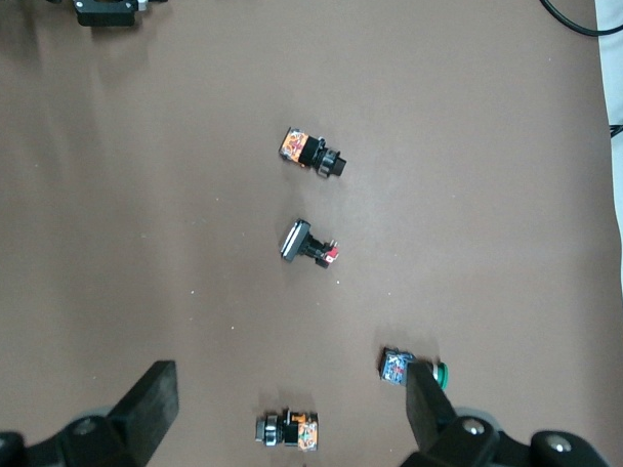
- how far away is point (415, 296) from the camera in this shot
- 497 mm
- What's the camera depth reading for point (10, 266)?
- 507 mm
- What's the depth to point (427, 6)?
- 477 mm
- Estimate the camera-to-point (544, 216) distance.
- 487 mm
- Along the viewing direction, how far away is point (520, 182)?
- 486 mm
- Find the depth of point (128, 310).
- 506 mm
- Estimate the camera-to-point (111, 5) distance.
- 451 mm
